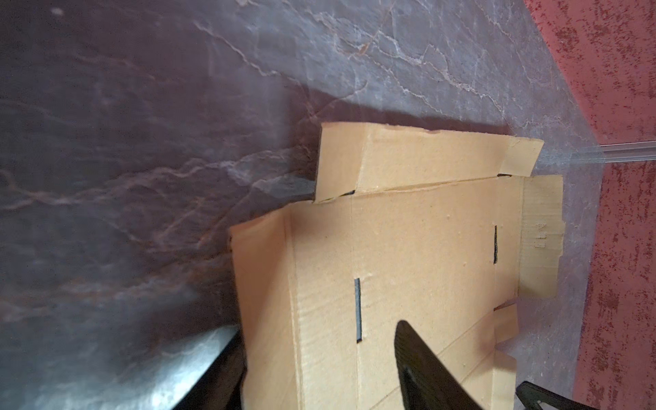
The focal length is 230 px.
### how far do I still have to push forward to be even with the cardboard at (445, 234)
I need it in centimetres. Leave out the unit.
10

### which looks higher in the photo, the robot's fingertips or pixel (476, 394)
The robot's fingertips.

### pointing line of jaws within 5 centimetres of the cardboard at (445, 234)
No.

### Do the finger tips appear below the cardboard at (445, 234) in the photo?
Yes.

